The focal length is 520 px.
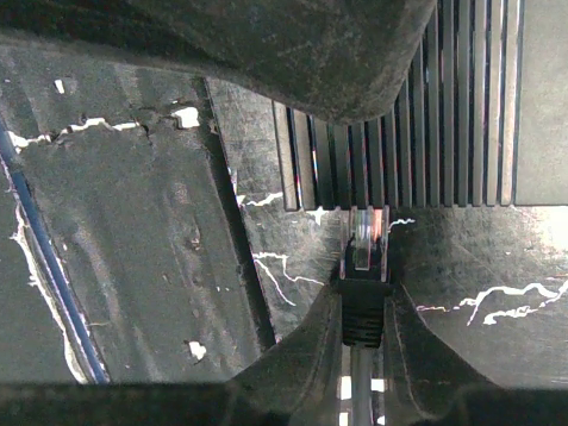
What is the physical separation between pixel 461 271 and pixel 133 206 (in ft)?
0.326

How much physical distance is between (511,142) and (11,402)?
0.095 m

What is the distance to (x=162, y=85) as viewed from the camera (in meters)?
0.149

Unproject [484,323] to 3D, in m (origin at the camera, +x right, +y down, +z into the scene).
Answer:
(0.058, 0.032, 0.143)

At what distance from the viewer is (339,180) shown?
0.115m

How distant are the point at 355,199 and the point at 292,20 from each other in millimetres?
57

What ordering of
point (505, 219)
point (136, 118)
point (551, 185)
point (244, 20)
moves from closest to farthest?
1. point (244, 20)
2. point (551, 185)
3. point (505, 219)
4. point (136, 118)

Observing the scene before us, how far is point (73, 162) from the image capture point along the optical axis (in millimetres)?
164

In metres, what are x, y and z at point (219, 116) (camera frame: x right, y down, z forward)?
(-0.016, -0.026, 0.144)

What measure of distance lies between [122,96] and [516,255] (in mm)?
118

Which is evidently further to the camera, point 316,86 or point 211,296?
point 211,296

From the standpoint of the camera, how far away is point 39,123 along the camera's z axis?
163 mm

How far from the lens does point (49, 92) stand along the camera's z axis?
0.159 meters

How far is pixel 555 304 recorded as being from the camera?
5.32 inches

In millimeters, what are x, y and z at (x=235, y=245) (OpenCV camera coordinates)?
(-14, 10, 160)

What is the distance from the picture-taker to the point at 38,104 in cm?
16.1

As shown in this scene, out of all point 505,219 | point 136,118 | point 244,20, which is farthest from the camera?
point 136,118

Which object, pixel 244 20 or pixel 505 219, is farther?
pixel 505 219

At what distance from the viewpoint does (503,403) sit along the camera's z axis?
3.1 cm

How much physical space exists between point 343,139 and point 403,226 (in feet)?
0.133

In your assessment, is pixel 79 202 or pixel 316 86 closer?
pixel 316 86

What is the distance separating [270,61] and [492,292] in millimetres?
99

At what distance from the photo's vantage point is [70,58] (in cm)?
15.4
